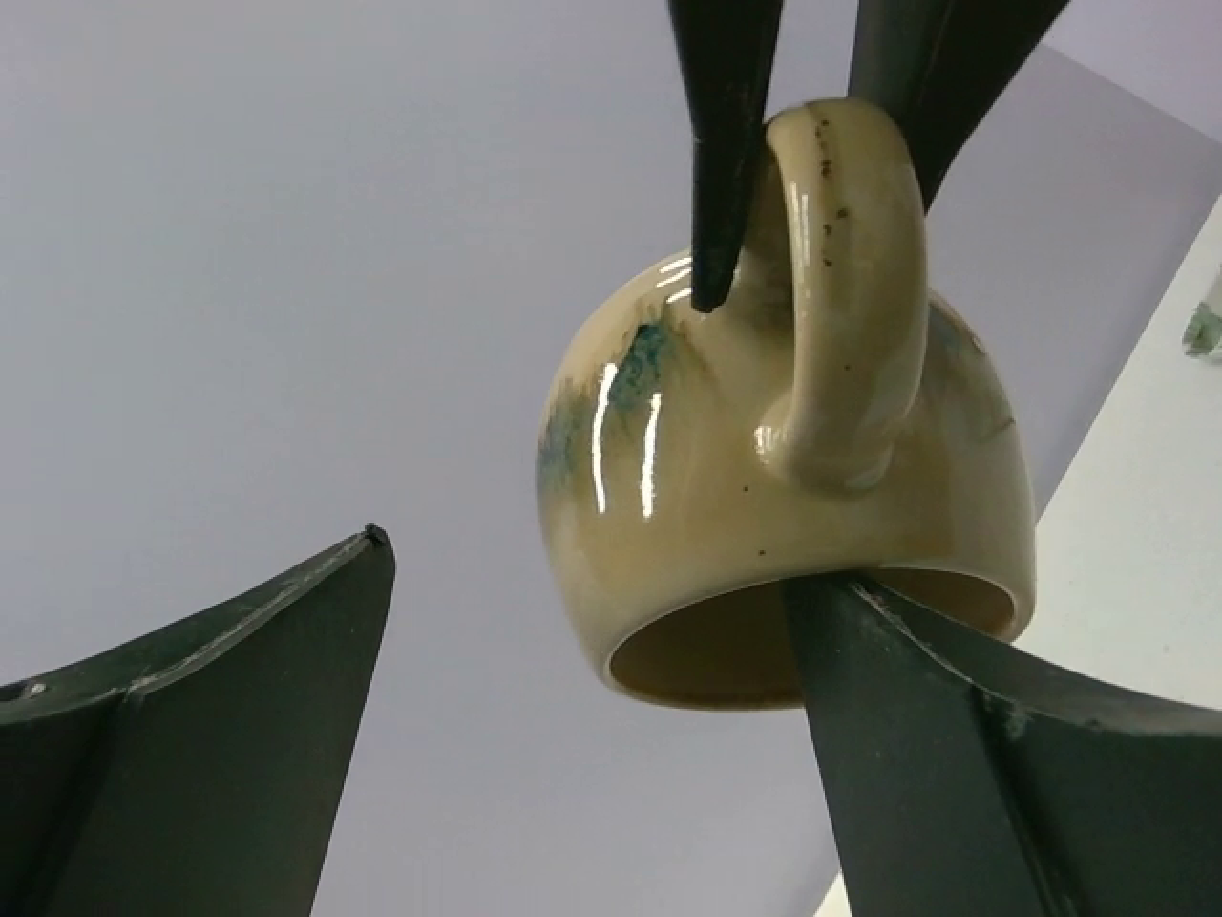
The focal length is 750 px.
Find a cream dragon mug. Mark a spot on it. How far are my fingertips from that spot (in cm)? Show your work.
Where the fingertips would meet: at (581, 553), depth ≈ 14.9 cm
Cream dragon mug: at (821, 425), depth ≈ 10.5 cm
Forward = object depth - fingertip depth = 10.5 - 14.9 = -4.4 cm
Right of the fingertips ≈ 3.5 cm
Down from the fingertips ≈ -2.3 cm
Total distance = √(forward² + right² + down²) = √((-4.4)² + 3.5² + (-2.3)²) = 6.1 cm
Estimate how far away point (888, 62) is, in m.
0.110
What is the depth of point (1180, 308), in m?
0.645
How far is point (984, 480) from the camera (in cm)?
12.4
